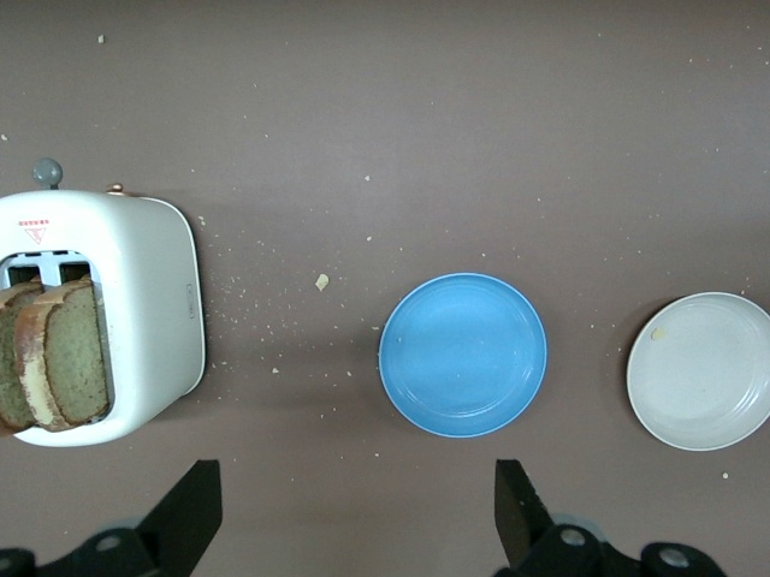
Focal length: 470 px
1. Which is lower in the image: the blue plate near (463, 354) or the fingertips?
the fingertips
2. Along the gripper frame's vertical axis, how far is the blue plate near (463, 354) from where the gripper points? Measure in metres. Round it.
down: 0.05 m
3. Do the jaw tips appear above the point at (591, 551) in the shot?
yes
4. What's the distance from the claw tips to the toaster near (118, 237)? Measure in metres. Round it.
0.33 m
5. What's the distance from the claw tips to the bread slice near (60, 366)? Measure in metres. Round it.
0.29 m
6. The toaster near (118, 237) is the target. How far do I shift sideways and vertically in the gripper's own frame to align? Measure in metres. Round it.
left: 0.22 m, up: 0.09 m
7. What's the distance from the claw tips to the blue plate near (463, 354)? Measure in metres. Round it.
0.41 m
